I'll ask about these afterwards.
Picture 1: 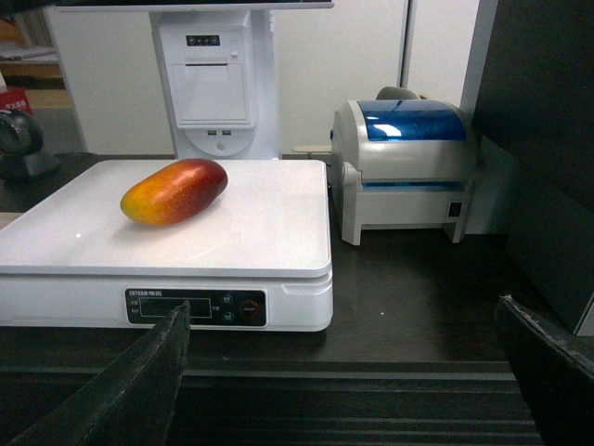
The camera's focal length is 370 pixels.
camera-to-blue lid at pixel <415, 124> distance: 47.7 centimeters
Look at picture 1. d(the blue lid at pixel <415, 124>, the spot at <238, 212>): 25.0 centimeters
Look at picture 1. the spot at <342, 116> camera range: 53.8 centimeters
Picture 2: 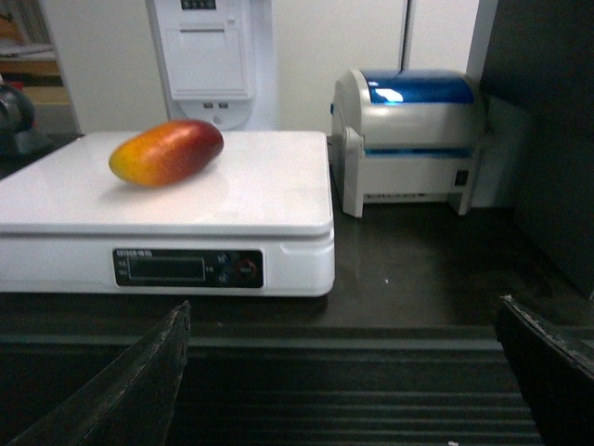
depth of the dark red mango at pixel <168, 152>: 35.8 centimeters
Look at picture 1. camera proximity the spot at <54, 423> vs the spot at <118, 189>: The spot at <54, 423>
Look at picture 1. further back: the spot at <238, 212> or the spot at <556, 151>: The spot at <238, 212>
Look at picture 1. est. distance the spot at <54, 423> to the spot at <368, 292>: 40.4 centimeters
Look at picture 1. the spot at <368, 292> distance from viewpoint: 44.9 centimeters
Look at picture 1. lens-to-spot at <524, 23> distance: 36.1 centimeters
